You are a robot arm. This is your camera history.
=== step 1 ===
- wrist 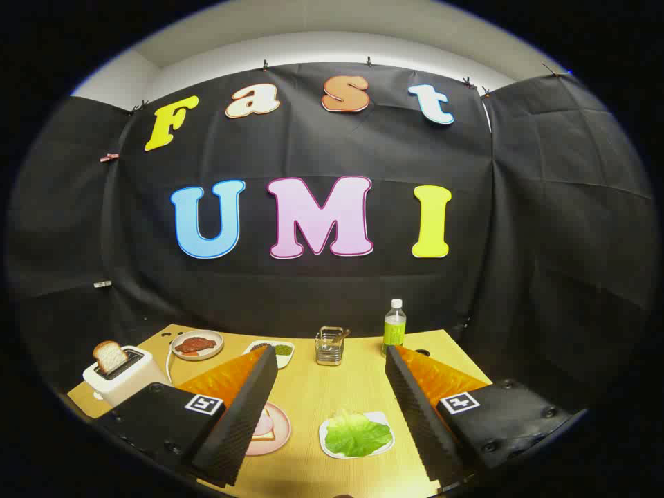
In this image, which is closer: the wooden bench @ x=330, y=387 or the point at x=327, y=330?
The closer one is the wooden bench @ x=330, y=387.

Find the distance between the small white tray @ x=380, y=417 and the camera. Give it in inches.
Its depth is about 13.9 inches.

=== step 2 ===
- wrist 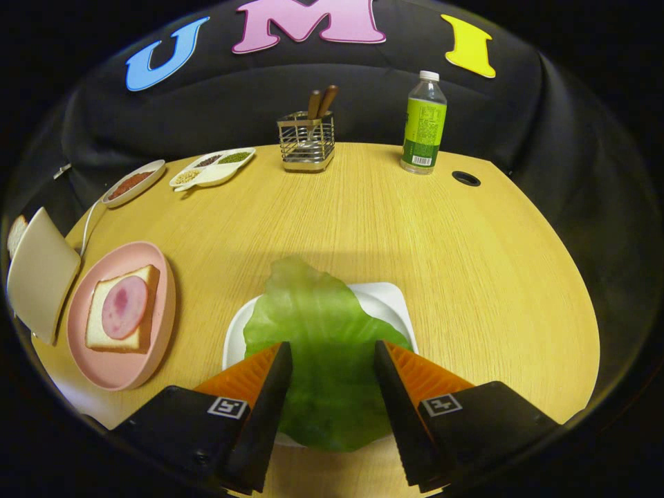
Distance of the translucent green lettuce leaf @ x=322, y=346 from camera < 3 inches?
Nope

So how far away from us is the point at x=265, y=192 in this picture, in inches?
Roughly 12.9 inches.

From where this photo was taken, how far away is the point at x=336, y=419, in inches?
It's roughly 4.1 inches from the lens.

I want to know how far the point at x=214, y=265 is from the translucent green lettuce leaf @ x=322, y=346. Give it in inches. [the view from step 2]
About 6.0 inches, straight-line.

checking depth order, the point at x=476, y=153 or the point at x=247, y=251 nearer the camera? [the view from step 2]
Closer: the point at x=247, y=251

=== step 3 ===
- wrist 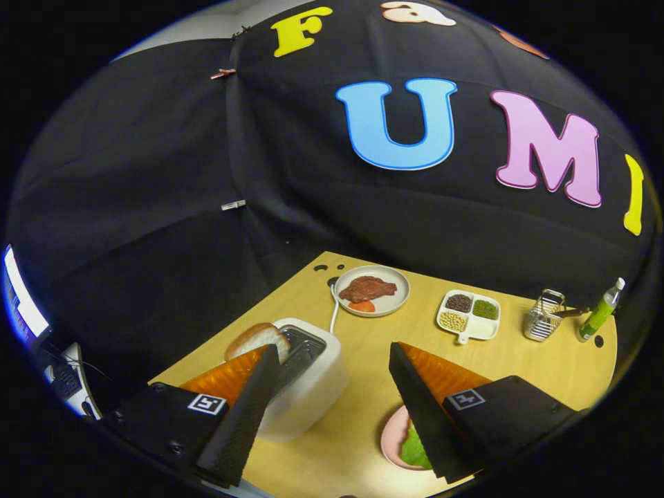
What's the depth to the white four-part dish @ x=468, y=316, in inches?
Around 17.6 inches.

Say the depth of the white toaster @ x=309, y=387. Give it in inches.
Maybe 8.7 inches.

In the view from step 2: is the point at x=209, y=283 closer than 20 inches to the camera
Yep

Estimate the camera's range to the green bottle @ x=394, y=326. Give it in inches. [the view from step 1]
23.0 inches from the camera.

